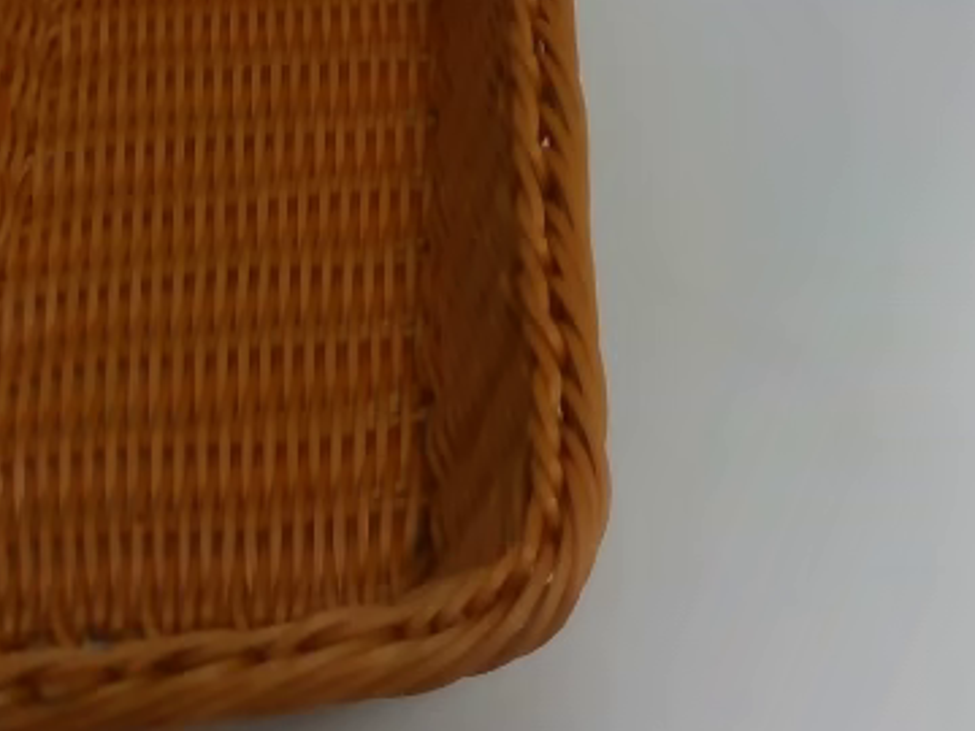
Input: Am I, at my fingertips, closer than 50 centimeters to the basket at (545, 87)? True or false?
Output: true
